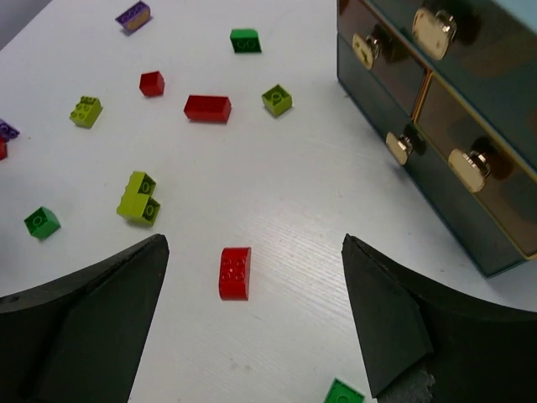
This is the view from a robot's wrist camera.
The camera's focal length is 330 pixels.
Which horizontal direction in the camera image points from the red lego @ [233, 280] toward the green lego @ [42, 222]: left or right?
(A) right (B) left
Answer:
(B)
If the camera turned toward the green lego @ [42, 222] and badly overshot, from which edge of the view would the green lego @ [42, 222] leave, right or left?
(A) left (B) right
Answer:
(B)
